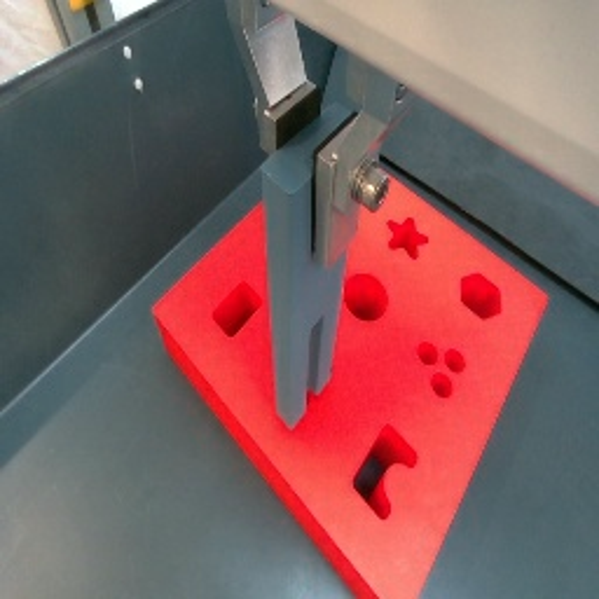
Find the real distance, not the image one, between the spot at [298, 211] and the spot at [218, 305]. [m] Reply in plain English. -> That's roughly 0.169 m.
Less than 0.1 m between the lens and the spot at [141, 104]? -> No.
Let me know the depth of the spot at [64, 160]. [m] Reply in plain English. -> Somewhere near 0.269 m.
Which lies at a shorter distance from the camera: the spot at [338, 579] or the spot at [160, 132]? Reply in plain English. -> Going with the spot at [338, 579].
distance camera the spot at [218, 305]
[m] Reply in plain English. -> Estimated at 0.279 m.
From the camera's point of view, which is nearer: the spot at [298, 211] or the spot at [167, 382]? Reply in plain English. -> Going with the spot at [298, 211].
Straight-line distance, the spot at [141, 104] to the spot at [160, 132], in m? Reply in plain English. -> I'd say 0.024 m.
